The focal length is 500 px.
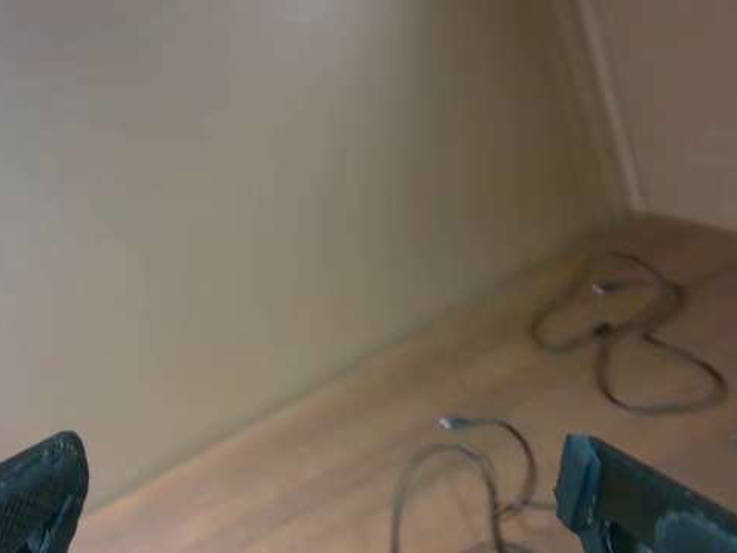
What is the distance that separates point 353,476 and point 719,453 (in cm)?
35.7

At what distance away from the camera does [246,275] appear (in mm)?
720

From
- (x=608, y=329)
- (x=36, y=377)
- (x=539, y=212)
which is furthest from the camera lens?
(x=539, y=212)

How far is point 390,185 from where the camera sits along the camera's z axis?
0.734 m

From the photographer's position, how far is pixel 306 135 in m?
0.684

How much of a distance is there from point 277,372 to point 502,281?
1.279 ft

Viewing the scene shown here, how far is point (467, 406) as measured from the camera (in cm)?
61.3

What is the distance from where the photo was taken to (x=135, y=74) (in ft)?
1.999

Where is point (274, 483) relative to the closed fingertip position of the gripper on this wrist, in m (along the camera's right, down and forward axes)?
(-0.116, 0.235, 0.547)

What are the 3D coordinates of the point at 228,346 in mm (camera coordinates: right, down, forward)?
(-214, 106, 743)

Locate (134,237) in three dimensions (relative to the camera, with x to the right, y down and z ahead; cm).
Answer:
(-32.5, -5.4, 66.5)

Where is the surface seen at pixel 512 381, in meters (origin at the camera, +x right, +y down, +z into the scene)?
(0.172, 0.127, 0.617)

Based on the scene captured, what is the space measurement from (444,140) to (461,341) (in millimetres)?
293

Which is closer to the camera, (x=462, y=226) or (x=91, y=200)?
(x=91, y=200)

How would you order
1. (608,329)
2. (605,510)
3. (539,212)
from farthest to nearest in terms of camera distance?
(539,212) > (608,329) > (605,510)

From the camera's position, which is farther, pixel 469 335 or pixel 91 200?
pixel 469 335

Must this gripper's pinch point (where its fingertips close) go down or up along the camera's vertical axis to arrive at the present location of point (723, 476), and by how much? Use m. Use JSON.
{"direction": "down", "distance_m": 0.125}

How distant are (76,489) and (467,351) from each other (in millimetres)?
652

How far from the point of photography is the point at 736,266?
0.622 m

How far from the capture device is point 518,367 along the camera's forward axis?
63.1 centimetres

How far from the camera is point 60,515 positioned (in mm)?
81

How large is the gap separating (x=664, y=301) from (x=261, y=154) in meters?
0.541

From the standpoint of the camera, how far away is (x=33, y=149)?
603mm

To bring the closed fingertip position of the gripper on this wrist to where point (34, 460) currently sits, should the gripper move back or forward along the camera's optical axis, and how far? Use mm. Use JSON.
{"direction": "back", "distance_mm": 20}

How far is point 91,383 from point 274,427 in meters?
0.280

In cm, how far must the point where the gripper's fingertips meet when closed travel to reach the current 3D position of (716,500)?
43.8

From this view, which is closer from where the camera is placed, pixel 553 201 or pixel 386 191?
pixel 386 191
